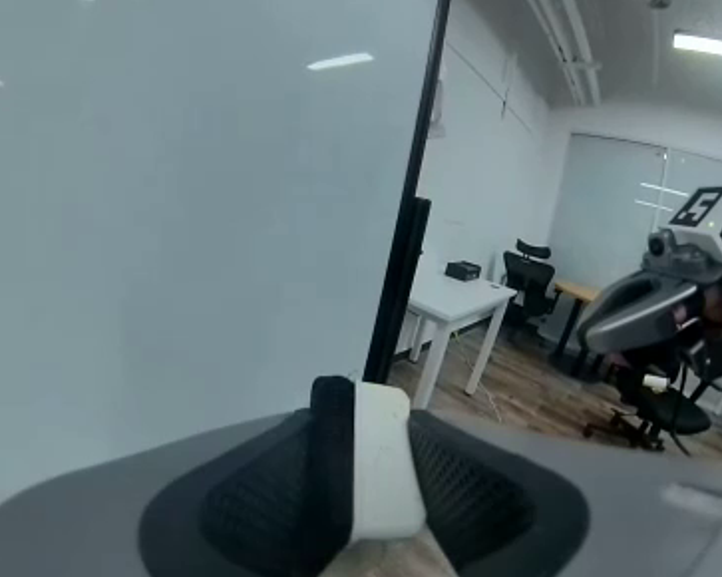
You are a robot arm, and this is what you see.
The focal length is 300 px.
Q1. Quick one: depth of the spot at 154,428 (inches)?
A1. 7.7 in.

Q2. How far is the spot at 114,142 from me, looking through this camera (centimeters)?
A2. 12.1 cm.

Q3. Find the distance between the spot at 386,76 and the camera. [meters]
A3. 0.231 m.

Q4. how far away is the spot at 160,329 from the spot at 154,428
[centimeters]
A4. 8.8 cm.

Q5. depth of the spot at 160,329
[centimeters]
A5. 17.8 cm.

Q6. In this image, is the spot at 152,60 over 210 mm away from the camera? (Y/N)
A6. N.

